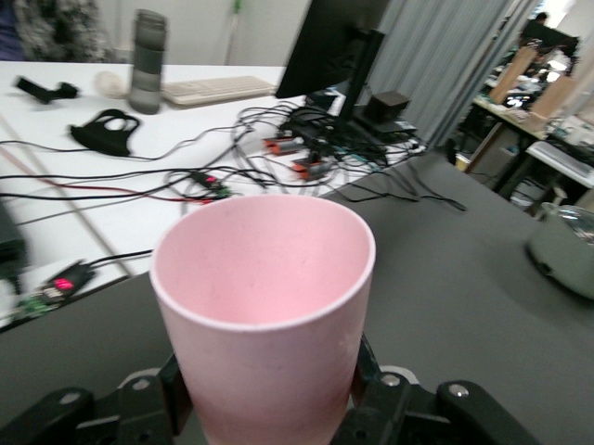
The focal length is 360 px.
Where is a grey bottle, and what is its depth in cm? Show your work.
Location: (151, 23)
Endpoints: (133, 60), (162, 63)
Apparent size = sqrt((162 - 133)^2 + (63 - 60)^2) = 29 px
True size ≈ 6.1 cm
Distance from the camera = focal length * true size / apparent size = 360 * 6.1 / 29 = 75.7 cm
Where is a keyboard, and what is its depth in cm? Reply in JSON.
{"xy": [205, 92], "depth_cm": 101.9}
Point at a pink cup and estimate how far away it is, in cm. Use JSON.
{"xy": [261, 278], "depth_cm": 14.7}
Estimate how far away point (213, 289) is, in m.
0.137
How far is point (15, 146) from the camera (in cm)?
63.1
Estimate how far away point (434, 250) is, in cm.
83.7
